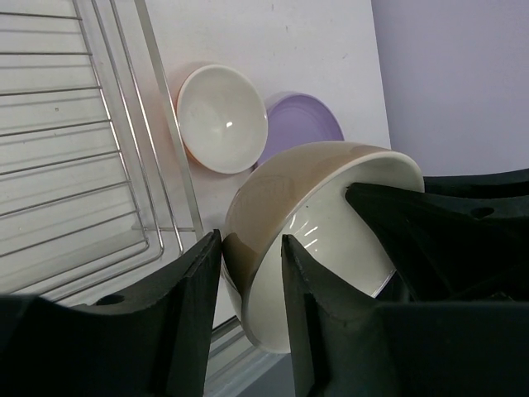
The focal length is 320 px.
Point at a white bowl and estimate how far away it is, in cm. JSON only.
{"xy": [221, 111], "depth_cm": 40.2}
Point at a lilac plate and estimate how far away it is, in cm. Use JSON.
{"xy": [300, 120], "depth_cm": 49.9}
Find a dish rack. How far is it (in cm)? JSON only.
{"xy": [92, 214], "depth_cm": 31.6}
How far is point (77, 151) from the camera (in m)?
0.306
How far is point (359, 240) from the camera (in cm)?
20.6
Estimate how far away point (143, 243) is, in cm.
34.9
